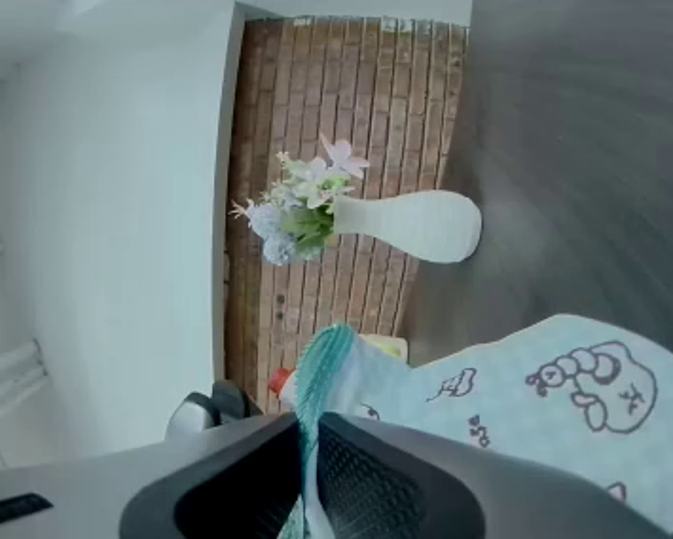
Question: Quick one: depth of the spot at column 109, row 289?
A: 0.495m
B: 1.067m
C: 0.107m
D: 0.230m
Answer: B

Question: Which one's nearer, the spot at column 548, row 205 or the spot at column 383, row 196?
A: the spot at column 548, row 205
B: the spot at column 383, row 196
Answer: A

Question: Identify whichever of the spot at column 380, row 192 and the spot at column 317, row 192 lies farther from the camera.
A: the spot at column 317, row 192
B: the spot at column 380, row 192
Answer: B

Question: What is the depth value of the spot at column 65, row 167?
A: 1.855m
B: 0.986m
Answer: B

Question: how far away is the spot at column 139, row 230 from the camera in this shot
A: 2.924m
B: 1.698m
C: 0.986m
D: 5.038m
Answer: C

